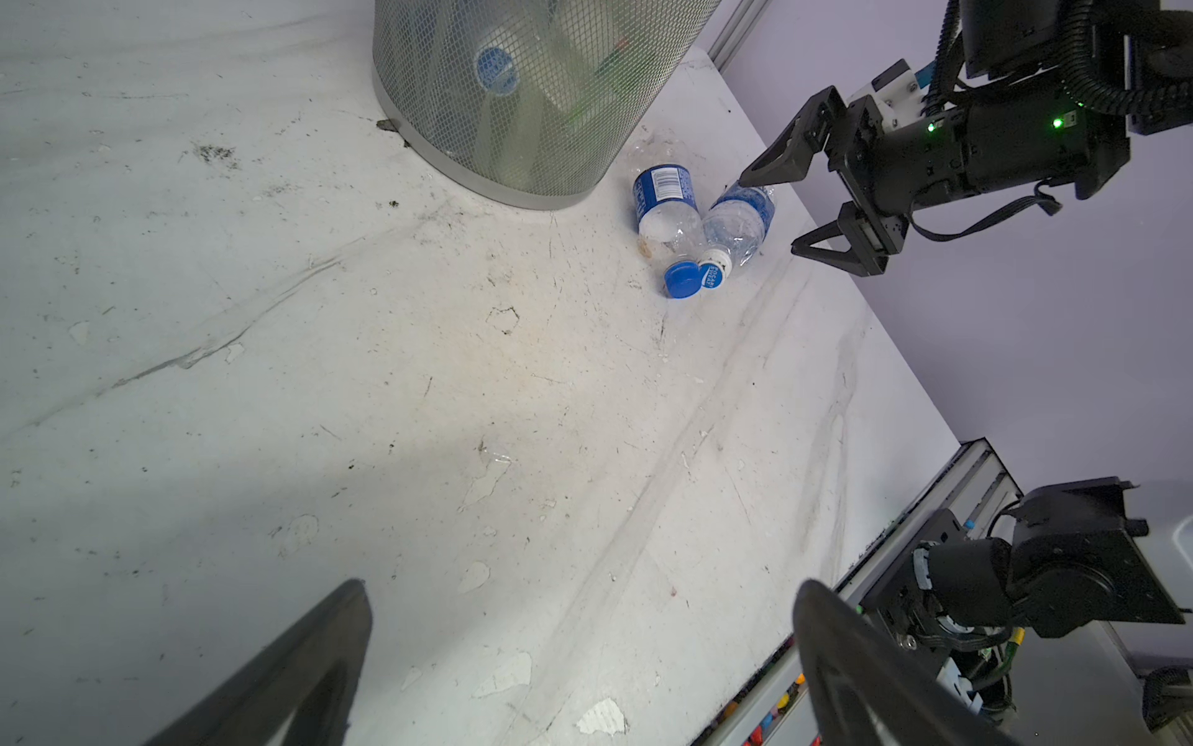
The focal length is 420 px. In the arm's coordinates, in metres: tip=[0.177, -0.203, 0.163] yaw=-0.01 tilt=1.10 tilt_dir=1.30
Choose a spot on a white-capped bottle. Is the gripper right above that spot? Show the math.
White-capped bottle: pixel (740, 219)
Going straight down, the gripper lands at: (443, 634)
Gap right in the image ~ 0.214 m
Gap up in the image ~ 0.324 m
Image right, in the arm's axes = (cos(yaw), sin(yaw)) = (cos(-0.01), sin(-0.01)) = (1.000, -0.010)
Image up, in the arm's axes = (-sin(yaw), cos(yaw)) = (0.010, 1.000)
Move = gap right * image right + gap up * image up = 0.214 * (1.000, -0.010) + 0.324 * (0.010, 1.000) = (0.217, 0.322) m
Goal = tip + move = (0.177, -0.203) + (0.217, 0.322) = (0.394, 0.119) m
Length of the move = sqrt(0.217**2 + 0.322**2) = 0.388 m
Lined up (within 0.02 m)? 0.388 >= 0.02, so no
